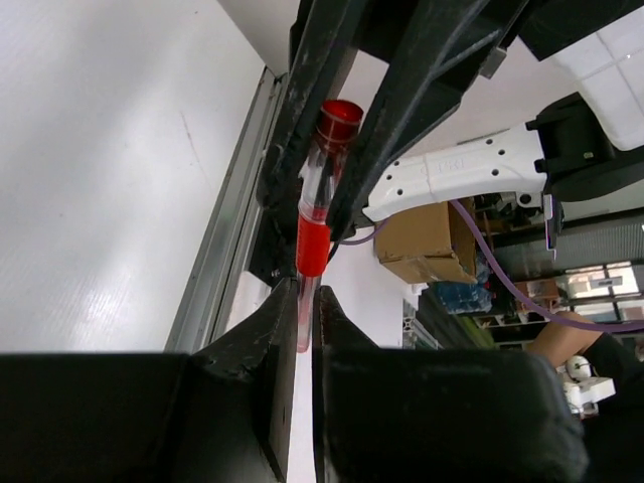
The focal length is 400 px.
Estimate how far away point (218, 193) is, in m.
0.486
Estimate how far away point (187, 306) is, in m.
0.415
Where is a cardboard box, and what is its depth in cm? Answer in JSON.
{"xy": [426, 242], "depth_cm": 78.7}
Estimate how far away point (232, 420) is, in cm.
5.3
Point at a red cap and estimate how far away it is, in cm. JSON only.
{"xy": [340, 116], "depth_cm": 8.2}
